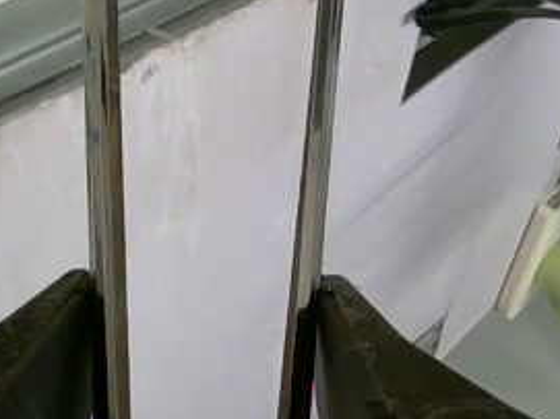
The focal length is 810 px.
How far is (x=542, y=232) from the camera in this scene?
0.95 m

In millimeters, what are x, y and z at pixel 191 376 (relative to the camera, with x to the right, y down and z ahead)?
(-54, 101, 489)

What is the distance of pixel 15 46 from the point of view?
0.27m

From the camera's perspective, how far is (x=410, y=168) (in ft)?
1.97

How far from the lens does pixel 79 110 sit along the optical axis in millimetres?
298

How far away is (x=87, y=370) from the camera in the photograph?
0.454 ft

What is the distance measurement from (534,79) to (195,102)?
17.75 inches

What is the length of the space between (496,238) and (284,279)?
1.426 feet

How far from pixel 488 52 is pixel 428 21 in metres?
0.14

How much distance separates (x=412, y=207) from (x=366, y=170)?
11.9 centimetres

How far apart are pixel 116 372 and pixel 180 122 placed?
0.22 m

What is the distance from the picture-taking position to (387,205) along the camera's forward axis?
60.5 cm

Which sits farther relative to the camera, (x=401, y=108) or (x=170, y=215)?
(x=401, y=108)

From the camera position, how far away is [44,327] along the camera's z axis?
0.365ft

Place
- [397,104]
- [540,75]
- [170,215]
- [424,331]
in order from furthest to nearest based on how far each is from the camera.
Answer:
1. [424,331]
2. [540,75]
3. [397,104]
4. [170,215]

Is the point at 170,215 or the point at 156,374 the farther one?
the point at 156,374

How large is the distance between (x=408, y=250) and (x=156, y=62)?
1.381 ft

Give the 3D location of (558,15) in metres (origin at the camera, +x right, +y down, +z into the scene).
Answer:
(0.176, -0.123, 0.519)

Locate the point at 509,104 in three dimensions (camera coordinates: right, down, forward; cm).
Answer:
(19.3, -8.9, 69.5)

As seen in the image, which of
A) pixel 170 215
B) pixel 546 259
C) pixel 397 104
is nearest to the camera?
pixel 170 215

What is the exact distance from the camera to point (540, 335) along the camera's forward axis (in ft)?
3.78

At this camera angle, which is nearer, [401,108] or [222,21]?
[222,21]

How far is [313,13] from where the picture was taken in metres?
0.39
